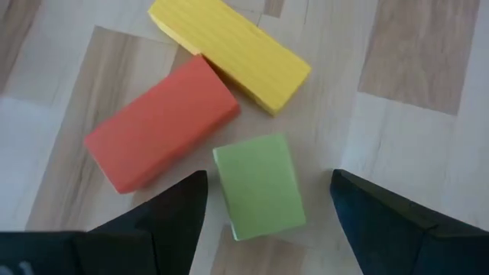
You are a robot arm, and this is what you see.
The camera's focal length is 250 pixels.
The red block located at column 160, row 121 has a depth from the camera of 10.0 centimetres.
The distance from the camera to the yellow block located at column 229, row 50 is 10.4 centimetres.
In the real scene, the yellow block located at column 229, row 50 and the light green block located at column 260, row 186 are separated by 5.7 centimetres, point to point.
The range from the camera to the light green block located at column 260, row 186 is 9.4 centimetres.
